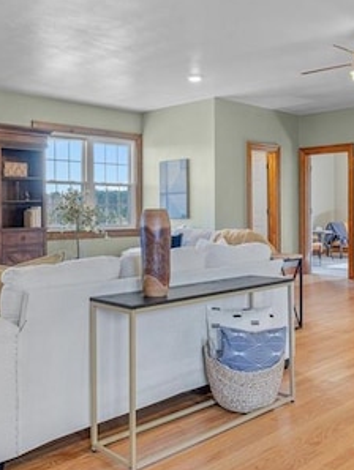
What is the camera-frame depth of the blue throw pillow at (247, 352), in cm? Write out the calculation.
Edges: (216, 349), (285, 349)
Actual size parallel to the image plane: about 37.3 cm
Size in pixels = 285 - 216 = 69 px
Focal length: about 530 px
Distance = focal length * actual size / size in pixels = 530 * 37.3 / 69 = 286.5 cm
